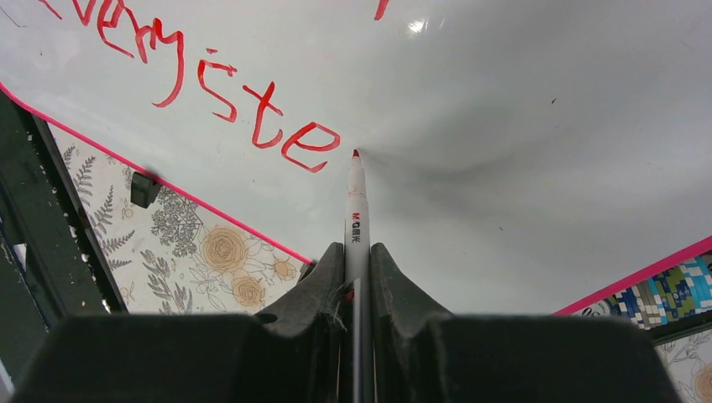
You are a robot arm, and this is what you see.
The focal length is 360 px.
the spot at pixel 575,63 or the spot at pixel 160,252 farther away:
The spot at pixel 160,252
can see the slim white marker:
True
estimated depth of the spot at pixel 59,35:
21 centimeters
